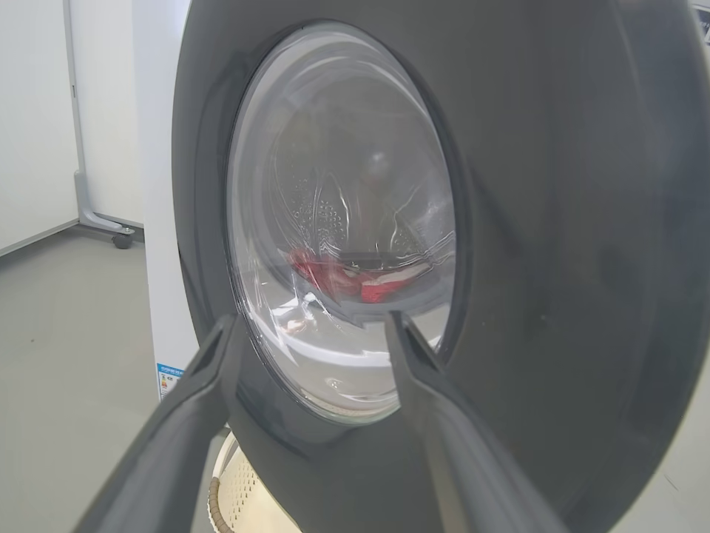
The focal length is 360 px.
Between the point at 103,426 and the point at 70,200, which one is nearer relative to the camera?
the point at 103,426

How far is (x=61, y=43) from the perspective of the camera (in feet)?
2.889

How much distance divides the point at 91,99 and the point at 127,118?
117mm

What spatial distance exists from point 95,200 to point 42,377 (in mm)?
711

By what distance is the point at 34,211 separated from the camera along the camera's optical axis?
0.926 meters

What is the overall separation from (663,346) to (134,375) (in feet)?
2.670

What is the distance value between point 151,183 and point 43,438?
1.563 feet

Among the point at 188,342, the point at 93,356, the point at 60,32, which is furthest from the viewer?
the point at 60,32

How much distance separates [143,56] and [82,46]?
2.725 ft

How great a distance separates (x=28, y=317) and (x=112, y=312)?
183 millimetres

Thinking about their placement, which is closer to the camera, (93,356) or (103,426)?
(103,426)

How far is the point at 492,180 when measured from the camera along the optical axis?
0.433 ft

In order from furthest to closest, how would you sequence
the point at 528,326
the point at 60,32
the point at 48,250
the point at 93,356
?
the point at 48,250, the point at 60,32, the point at 93,356, the point at 528,326

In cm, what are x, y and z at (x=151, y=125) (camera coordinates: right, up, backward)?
(-23.8, 16.7, -40.6)

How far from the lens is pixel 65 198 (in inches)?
40.53

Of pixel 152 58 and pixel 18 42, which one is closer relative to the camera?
pixel 152 58

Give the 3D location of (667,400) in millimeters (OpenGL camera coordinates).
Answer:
(89, -38, -109)

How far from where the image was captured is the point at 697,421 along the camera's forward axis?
0.976m

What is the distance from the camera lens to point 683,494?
74.5cm

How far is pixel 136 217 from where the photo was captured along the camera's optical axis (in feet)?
3.724

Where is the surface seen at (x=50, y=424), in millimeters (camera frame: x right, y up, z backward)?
(-522, -273, -540)

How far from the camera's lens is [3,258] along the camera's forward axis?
0.931 m

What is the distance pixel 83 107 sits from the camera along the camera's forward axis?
0.980 m
